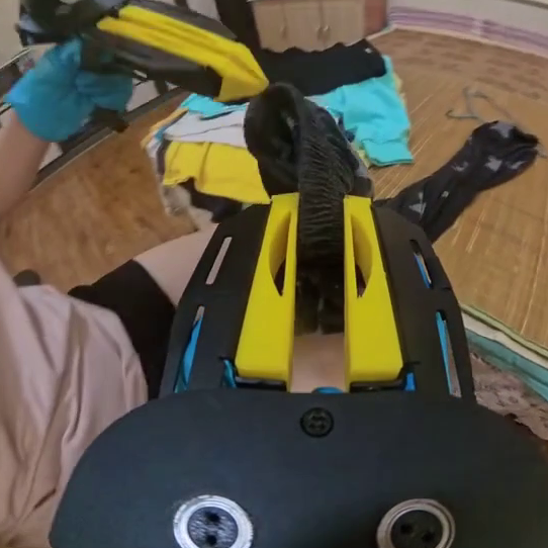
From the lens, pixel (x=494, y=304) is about 33.8 cm away.
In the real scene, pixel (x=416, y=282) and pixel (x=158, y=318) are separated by 37.4 cm, point to point.
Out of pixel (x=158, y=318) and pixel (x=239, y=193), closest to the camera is pixel (x=158, y=318).
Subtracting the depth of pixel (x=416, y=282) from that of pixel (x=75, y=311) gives 21.5 cm.
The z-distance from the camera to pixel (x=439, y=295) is 7.3 cm.
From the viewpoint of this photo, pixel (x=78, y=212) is 167.3 cm away.
